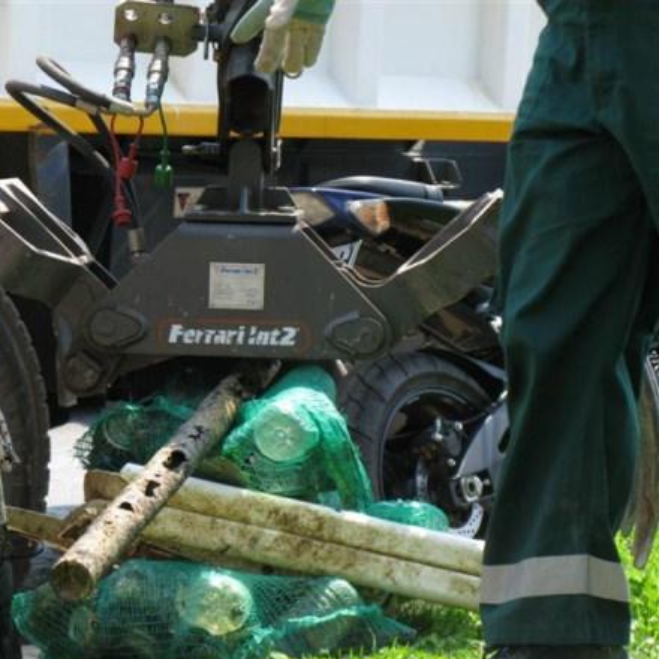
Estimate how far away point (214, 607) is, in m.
8.719
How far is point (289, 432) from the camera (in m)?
9.469
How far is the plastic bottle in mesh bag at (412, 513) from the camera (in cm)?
996.1
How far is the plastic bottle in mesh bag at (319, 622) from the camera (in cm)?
901.6
